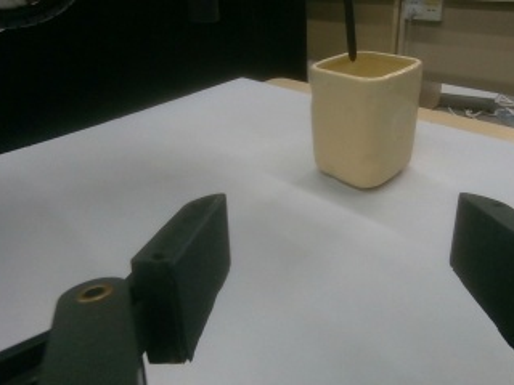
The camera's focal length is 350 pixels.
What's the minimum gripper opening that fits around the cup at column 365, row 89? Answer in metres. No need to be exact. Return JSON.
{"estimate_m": 0.10}
